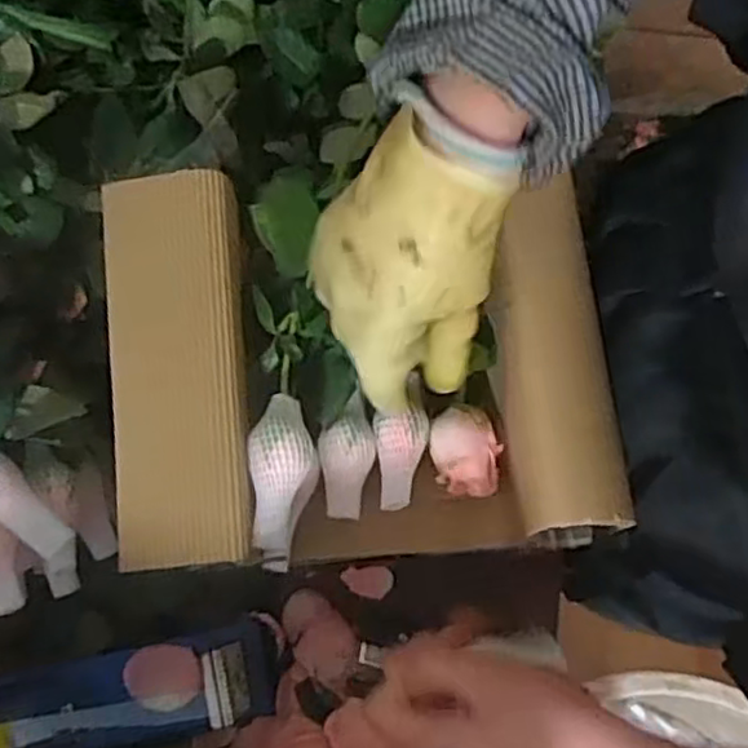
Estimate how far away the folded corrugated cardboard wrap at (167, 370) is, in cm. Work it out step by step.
Edge pixels: (170, 172), (185, 568)
Real size ~ 21.3 cm
Size in pixels = sqrt((185 - 170)**2 + (568 - 172)**2) = 396 px
Focal length ~ 820 px
Depth = focal length * real size / size in pixels = 820 * 21.3 / 396 = 44.1 cm
